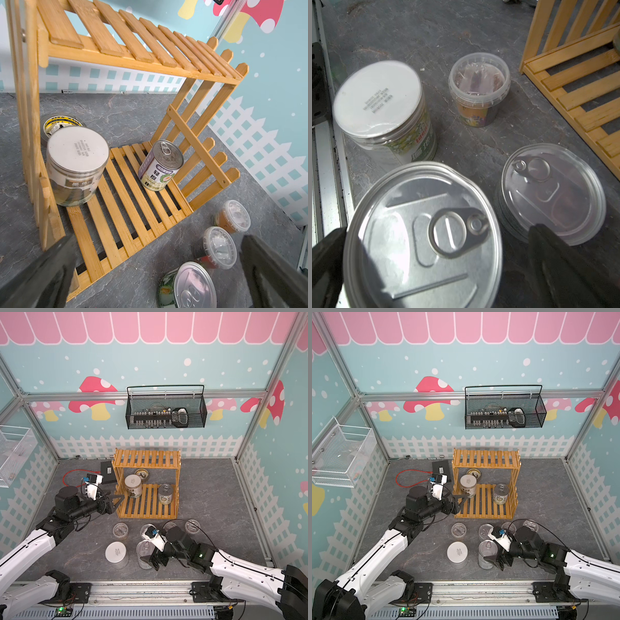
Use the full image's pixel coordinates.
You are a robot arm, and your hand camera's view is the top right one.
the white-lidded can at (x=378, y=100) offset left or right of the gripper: 5.6 cm to the left
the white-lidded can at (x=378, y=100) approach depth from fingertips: 10.2 cm
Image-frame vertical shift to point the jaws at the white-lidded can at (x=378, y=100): Up
